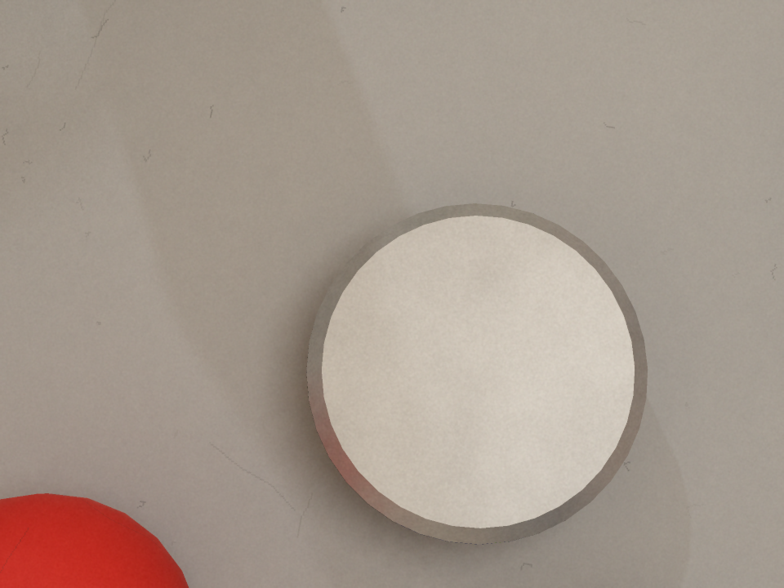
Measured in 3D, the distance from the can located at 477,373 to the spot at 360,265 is 40 mm.
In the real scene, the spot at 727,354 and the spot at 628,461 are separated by 40 mm, point to point.
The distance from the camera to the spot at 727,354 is 344 mm.
